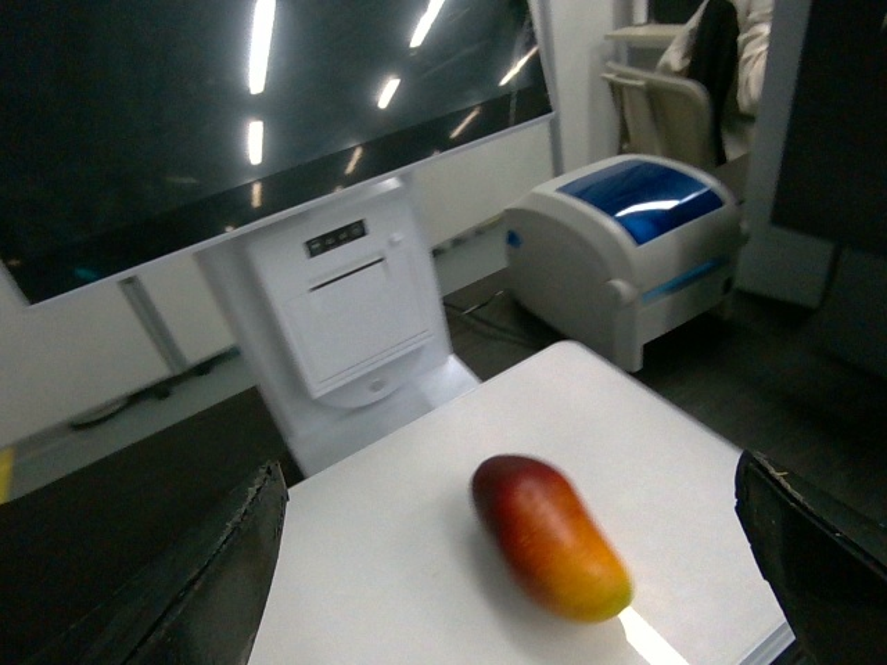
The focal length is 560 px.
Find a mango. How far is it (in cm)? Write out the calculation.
Location: (548, 538)
Opposite edges: (493, 457), (603, 620)
Size in pixels = sqrt((603 - 493)^2 + (620 - 457)^2) = 197 px
Real size: about 11.4 cm
Distance from the camera = focal length * real size / size in pixels = 560 * 11.4 / 197 = 32.4 cm
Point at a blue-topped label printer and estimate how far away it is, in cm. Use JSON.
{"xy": [624, 250], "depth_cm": 53.4}
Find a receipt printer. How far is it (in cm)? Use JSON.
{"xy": [334, 297], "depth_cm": 43.2}
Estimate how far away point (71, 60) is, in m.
0.289
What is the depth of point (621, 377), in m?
0.486
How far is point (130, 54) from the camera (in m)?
0.300
